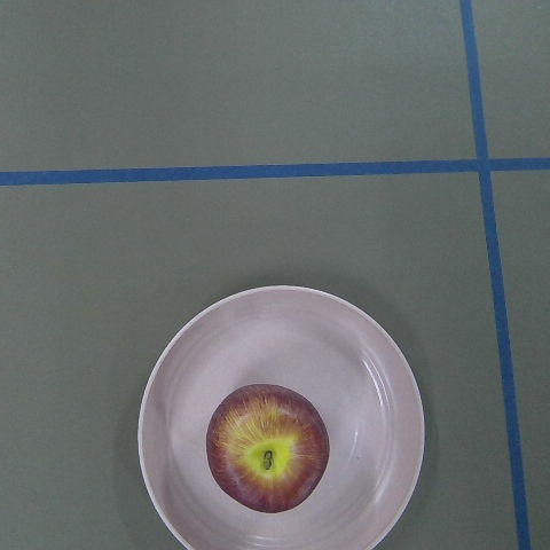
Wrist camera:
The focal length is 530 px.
Operator: What is the camera-frame offset (left/right, up/down, forward/back) of the plate at <299, 338> relative to the apple at <266, 434>? I need it in millimeters. Roughly is fine. Use signs: + is right and down and forward.
Robot: 30, -50, 75
Operator: Is the apple less than 30 millimeters wide? Return a boolean.
Robot: False
